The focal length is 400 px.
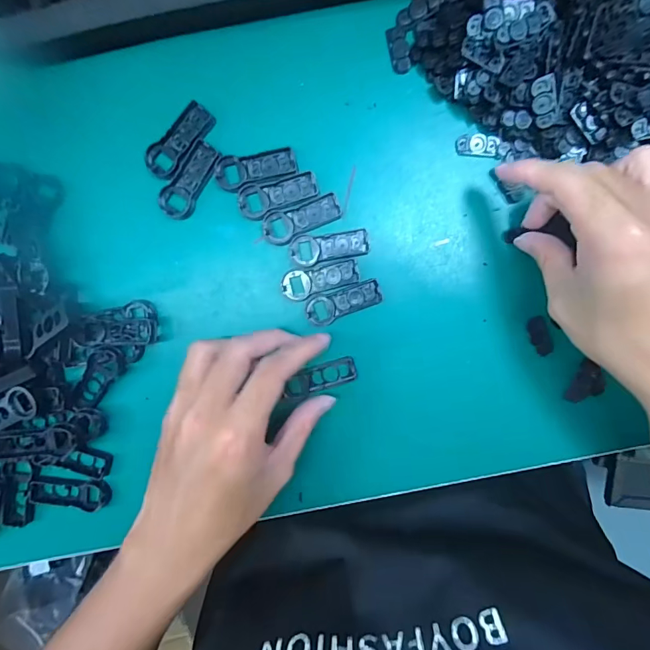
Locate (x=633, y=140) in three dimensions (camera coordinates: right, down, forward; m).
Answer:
(0.196, -0.117, 0.253)

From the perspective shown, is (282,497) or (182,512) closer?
(182,512)

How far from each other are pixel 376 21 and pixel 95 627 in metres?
0.42

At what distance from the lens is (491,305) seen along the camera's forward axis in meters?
0.28

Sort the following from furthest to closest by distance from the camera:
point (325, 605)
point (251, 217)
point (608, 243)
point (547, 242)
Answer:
1. point (251, 217)
2. point (547, 242)
3. point (325, 605)
4. point (608, 243)

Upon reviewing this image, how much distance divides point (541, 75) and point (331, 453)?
0.931ft

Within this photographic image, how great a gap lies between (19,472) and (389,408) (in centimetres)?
27.7

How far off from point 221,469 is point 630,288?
0.23m

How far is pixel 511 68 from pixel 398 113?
7.1 centimetres

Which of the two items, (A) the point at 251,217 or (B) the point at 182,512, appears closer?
(B) the point at 182,512

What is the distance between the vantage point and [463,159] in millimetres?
273

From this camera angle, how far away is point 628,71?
0.25 metres

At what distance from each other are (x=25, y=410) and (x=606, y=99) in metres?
0.42

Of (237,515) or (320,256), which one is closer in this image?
(237,515)

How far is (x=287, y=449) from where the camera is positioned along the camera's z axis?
259mm

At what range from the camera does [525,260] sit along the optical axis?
0.909ft

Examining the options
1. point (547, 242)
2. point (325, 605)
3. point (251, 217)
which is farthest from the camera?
point (251, 217)

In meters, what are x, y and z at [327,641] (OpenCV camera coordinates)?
(0.001, 0.165, 0.205)

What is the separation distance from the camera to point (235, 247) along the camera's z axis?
0.936 feet

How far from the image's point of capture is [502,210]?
276 millimetres

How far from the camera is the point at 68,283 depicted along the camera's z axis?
11.01 inches

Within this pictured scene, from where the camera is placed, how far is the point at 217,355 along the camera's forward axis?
24.7cm

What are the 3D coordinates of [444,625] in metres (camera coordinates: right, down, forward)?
(0.061, 0.153, 0.199)
